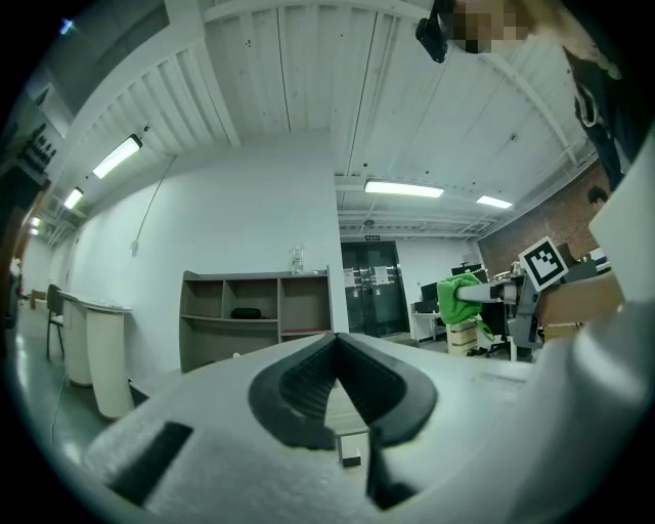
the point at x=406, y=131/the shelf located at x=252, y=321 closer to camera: shelf located at x=252, y=321
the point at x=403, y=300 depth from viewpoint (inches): 136
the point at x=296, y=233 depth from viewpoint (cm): 98
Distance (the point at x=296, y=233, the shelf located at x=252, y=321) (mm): 585
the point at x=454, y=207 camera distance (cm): 281
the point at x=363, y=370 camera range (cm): 8
